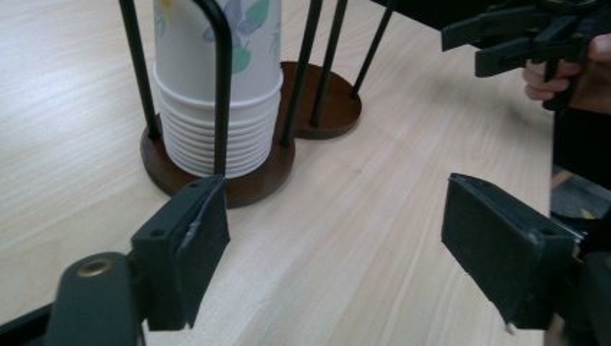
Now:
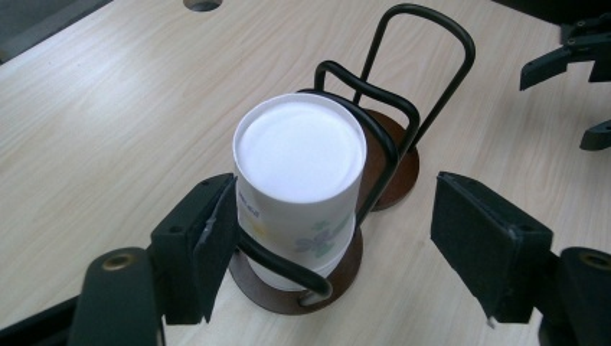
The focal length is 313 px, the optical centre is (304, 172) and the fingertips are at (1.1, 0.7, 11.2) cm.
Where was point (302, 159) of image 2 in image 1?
out of view
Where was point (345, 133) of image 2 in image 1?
out of view
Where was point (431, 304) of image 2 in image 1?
[363, 221]
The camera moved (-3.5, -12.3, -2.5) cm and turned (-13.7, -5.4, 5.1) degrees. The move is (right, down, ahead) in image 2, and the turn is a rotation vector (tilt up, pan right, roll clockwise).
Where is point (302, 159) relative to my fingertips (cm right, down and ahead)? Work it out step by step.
Match in image 1: out of view, so can't triangulate
Depth ≈ 13.6 cm
Right of the camera = (x − centre x) × depth ÷ focal length = (302 − 304) × 13.6 ÷ 313 = -0.1 cm
Down from the camera = (y − centre y) × depth ÷ focal length = (159 − 172) × 13.6 ÷ 313 = -0.6 cm
Offset = (right, down, depth) − fingertips = (-0.1, -0.6, 13.6) − (1.1, 0.7, 11.2) = (-1.2, -1.3, 2.4) cm
Would the fingertips close on that exact spot? no
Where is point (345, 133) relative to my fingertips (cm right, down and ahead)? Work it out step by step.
Match in image 1: out of view, so can't triangulate
Depth ≈ 14.2 cm
Right of the camera = (x − centre x) × depth ÷ focal length = (345 − 304) × 14.2 ÷ 313 = 1.9 cm
Down from the camera = (y − centre y) × depth ÷ focal length = (133 − 172) × 14.2 ÷ 313 = -1.8 cm
Offset = (right, down, depth) − fingertips = (1.9, -1.8, 14.2) − (1.1, 0.7, 11.2) = (0.8, -2.5, 3.0) cm
Would the fingertips close on that exact spot? no
